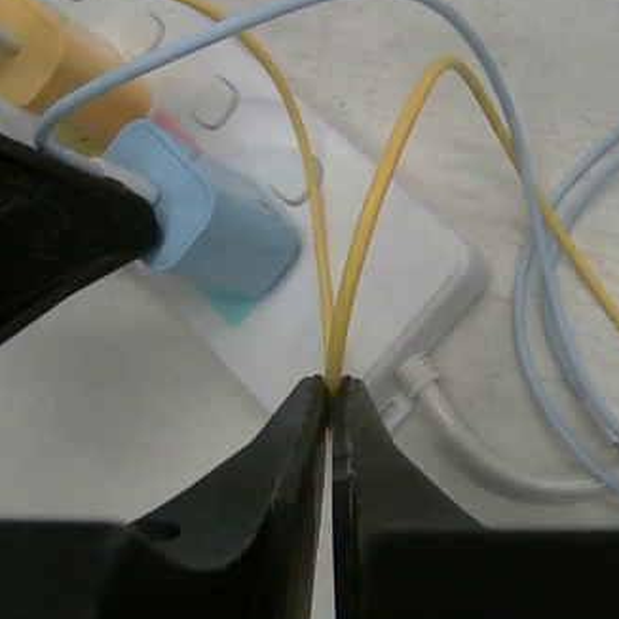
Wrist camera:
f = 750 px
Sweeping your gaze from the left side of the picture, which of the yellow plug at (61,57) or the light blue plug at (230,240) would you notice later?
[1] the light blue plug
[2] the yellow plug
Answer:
1
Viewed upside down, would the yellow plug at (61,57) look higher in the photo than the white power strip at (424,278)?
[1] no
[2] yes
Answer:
1
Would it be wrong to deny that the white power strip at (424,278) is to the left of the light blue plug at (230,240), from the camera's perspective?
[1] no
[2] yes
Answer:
1
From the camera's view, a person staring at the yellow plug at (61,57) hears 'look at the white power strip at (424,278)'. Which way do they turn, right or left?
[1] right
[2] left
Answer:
1
